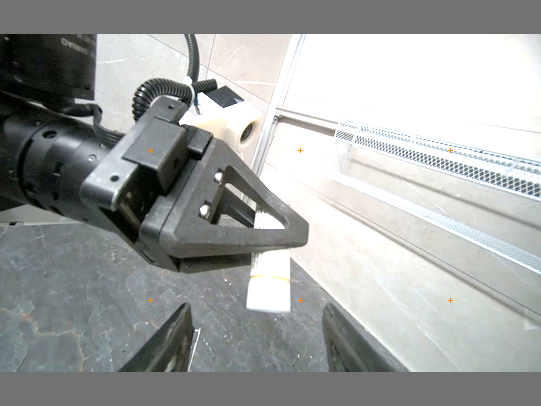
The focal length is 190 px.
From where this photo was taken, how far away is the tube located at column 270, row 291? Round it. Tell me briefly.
0.11 m.
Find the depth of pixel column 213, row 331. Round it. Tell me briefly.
The camera is 0.33 m from pixel column 213, row 331.
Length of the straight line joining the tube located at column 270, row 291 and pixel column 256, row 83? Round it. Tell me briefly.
I'd say 0.72 m.
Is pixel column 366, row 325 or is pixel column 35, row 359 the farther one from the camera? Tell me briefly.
That would be pixel column 366, row 325.
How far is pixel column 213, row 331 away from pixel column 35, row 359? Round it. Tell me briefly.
Looks like 0.22 m.
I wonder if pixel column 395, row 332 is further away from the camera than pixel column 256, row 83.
No
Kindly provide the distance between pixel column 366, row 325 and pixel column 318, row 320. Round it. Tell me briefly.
It's about 0.16 m.
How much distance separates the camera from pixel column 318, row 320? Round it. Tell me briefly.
About 0.44 m from the camera.
